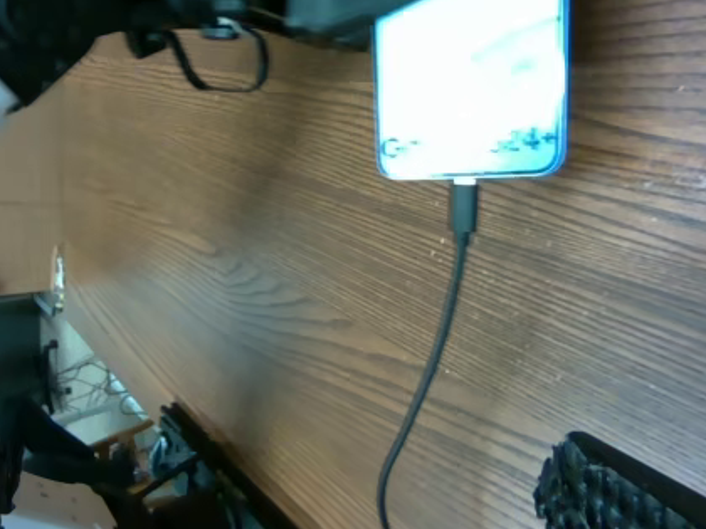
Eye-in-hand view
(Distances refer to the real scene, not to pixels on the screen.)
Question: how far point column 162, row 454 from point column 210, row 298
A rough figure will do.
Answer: 19cm.

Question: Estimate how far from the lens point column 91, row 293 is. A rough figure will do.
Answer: 77cm.

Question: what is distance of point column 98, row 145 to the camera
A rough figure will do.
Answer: 70cm.

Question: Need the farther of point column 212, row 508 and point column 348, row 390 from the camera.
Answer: Point column 212, row 508.

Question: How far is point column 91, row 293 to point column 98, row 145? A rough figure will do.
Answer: 22cm.

